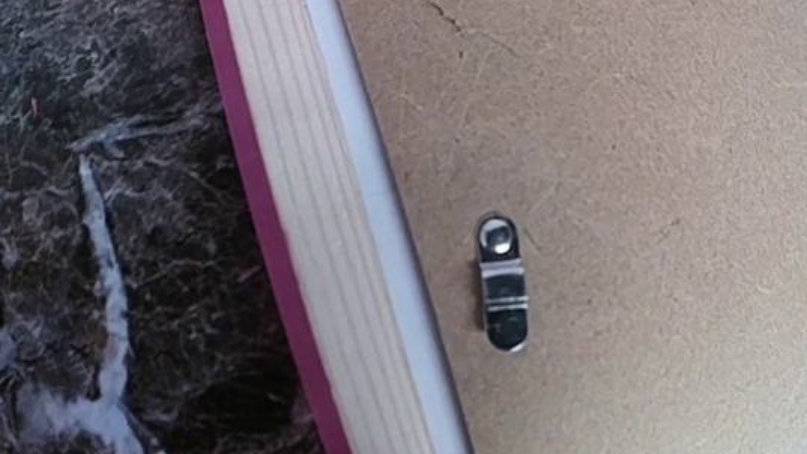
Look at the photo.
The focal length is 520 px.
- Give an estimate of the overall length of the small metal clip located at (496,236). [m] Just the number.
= 0.030
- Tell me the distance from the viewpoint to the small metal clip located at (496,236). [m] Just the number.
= 0.107
